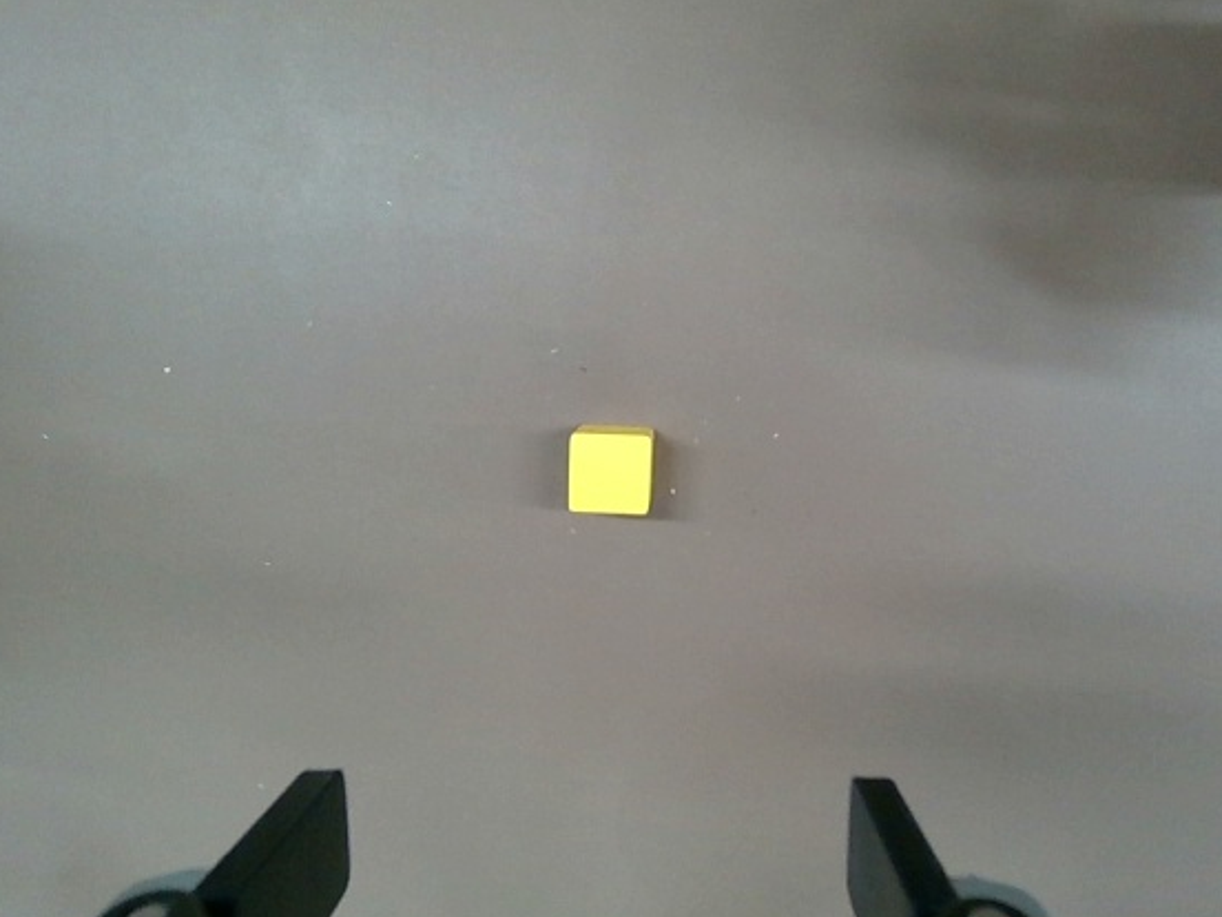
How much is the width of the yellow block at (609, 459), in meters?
It measures about 0.050 meters.

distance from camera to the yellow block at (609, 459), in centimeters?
Around 52.3 centimeters.

